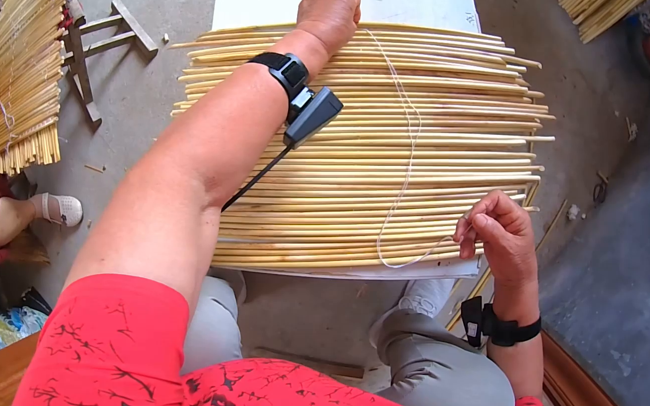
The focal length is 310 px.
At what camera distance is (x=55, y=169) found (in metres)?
0.65

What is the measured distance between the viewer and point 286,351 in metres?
0.70

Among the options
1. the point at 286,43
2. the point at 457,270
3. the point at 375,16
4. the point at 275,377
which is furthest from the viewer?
the point at 457,270

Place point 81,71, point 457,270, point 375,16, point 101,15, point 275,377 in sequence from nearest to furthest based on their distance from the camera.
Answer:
1. point 275,377
2. point 375,16
3. point 457,270
4. point 81,71
5. point 101,15

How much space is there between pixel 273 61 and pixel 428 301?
54.7 centimetres

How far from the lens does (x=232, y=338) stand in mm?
299

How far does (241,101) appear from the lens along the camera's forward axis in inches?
9.15

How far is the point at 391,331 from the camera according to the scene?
0.54m

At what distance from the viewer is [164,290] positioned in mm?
156

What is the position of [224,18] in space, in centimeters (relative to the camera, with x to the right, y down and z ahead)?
(-14.5, -27.2, 37.8)

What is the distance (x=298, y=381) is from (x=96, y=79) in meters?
0.90

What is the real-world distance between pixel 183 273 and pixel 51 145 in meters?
0.46

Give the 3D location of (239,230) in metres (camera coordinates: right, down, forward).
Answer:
(-0.117, 0.040, 0.413)

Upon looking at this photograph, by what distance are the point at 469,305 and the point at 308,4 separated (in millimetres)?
431

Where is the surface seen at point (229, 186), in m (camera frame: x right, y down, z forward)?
(-0.077, -0.013, 0.240)

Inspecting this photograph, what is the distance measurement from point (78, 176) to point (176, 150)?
781mm

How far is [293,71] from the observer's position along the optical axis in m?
0.27

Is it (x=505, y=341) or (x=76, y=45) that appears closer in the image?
(x=505, y=341)

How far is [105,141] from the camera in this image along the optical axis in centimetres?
66.3

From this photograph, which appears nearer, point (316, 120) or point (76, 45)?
point (316, 120)

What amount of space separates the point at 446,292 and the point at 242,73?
59.5 centimetres

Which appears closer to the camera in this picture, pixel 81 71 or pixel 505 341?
pixel 505 341

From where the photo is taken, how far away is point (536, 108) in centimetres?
35.9
